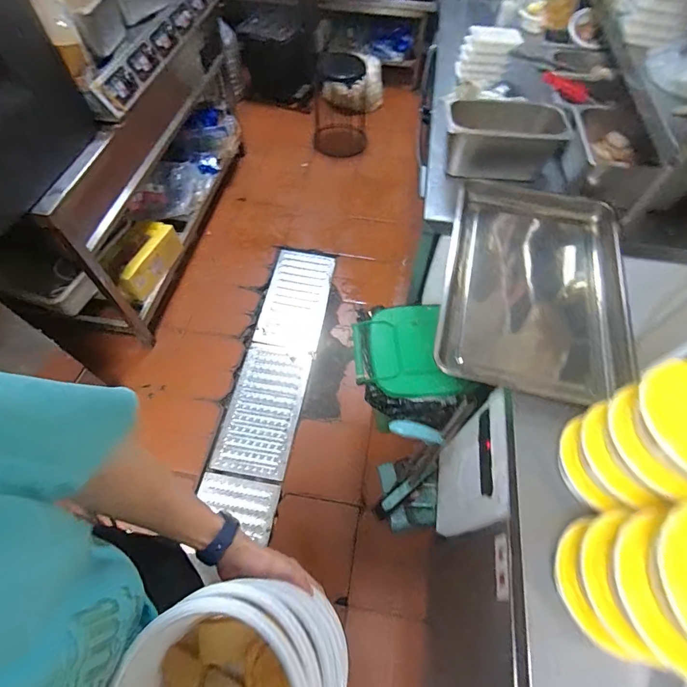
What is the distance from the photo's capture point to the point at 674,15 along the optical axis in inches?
39.55

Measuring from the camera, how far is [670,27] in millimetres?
1026

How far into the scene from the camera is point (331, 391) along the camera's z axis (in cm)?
164.5

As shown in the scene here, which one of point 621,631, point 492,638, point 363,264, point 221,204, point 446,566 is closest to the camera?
point 621,631

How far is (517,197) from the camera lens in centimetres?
102.9

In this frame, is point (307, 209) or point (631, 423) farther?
point (307, 209)

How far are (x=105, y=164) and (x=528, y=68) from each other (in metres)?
1.488

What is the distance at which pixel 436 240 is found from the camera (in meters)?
1.097

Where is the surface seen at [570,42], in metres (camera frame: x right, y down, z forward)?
(0.819, -1.085, 1.383)

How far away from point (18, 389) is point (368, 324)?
103.9 centimetres

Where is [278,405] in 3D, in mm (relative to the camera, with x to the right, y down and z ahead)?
(-279, 265, 1636)

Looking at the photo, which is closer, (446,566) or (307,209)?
(446,566)

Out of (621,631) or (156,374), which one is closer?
(621,631)

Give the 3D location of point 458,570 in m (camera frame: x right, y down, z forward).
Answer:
(0.397, 0.781, 1.321)

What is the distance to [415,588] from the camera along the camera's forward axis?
1342mm

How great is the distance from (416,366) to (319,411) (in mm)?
591

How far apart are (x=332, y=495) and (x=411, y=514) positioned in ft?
0.956

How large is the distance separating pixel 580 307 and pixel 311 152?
2018mm

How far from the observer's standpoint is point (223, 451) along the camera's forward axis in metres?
1.522

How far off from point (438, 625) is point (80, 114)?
2004 millimetres

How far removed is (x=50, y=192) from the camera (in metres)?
1.083

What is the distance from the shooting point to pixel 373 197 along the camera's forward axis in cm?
229.1

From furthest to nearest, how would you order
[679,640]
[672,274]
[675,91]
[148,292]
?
[148,292], [672,274], [675,91], [679,640]
